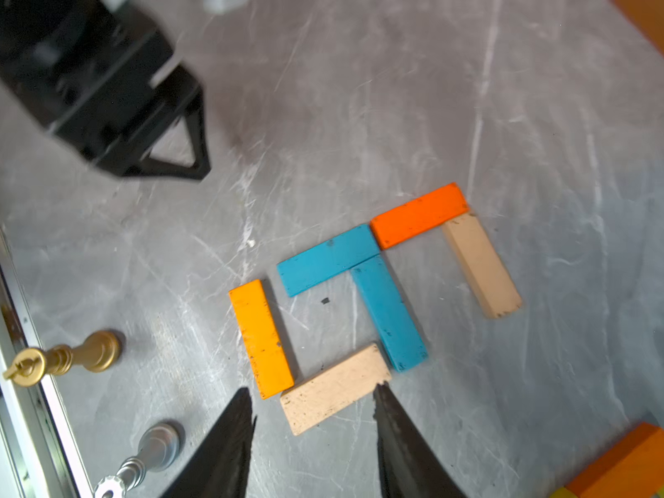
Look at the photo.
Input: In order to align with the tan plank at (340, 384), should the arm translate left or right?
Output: right
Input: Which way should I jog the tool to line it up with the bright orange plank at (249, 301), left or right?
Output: left
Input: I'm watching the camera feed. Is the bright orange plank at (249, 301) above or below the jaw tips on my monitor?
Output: above
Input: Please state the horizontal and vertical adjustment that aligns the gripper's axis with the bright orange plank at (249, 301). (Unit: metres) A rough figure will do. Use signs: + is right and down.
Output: [-0.06, 0.06]
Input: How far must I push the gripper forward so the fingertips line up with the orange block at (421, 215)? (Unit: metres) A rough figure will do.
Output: 0.18
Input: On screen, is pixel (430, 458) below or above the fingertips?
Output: below
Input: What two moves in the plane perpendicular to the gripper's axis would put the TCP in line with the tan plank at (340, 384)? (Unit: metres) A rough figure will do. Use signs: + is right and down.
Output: [0.02, 0.11]
